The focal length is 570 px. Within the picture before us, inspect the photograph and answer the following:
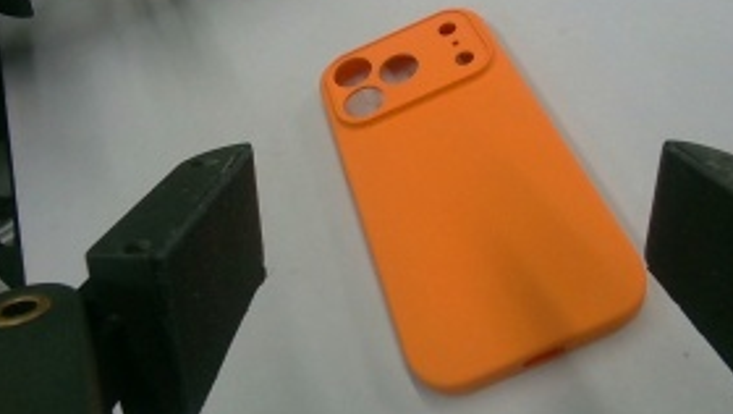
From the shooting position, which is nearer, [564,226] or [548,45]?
[564,226]

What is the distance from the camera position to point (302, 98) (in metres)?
0.259

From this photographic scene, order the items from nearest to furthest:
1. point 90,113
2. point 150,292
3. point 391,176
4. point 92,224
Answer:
point 150,292
point 391,176
point 92,224
point 90,113

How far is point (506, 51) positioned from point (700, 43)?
74 millimetres

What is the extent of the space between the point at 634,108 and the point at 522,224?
67 mm

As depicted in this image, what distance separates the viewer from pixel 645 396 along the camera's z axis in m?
0.148

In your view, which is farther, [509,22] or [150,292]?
[509,22]

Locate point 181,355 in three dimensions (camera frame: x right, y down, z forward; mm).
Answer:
(-24, 19, 76)

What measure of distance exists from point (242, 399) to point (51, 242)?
13.2 cm

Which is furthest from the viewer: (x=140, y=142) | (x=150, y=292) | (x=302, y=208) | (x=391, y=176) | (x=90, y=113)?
(x=90, y=113)

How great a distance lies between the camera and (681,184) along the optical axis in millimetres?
90

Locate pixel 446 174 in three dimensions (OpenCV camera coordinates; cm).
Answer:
(2.8, -1.1, 19.5)

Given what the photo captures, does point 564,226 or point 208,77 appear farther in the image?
point 208,77

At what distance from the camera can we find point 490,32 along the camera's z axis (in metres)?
0.225

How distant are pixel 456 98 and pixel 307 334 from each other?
10.0 cm

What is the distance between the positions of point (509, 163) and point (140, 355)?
5.53 inches

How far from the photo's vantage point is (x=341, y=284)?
200mm

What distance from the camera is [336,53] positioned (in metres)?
0.268

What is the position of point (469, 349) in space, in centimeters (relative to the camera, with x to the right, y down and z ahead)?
(3.0, 4.1, 16.1)

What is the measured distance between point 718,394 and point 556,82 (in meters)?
0.124

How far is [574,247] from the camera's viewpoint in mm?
165

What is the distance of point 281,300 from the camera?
20.5 cm

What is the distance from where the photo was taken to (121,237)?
0.076 metres
